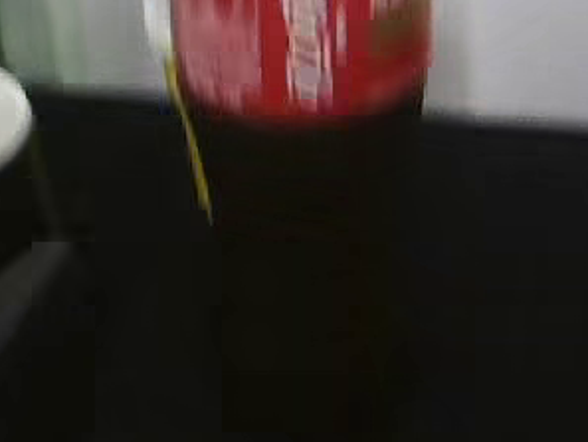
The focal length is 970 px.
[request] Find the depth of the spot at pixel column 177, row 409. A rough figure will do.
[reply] 36 cm
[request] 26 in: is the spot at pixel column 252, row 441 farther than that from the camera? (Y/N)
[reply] N
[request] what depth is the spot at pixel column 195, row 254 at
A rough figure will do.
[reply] 43 cm
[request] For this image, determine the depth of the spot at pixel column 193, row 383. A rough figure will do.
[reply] 37 cm
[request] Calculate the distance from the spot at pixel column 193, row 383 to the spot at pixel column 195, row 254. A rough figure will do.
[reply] 7 cm
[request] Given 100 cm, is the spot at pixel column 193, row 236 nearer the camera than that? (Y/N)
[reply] Y
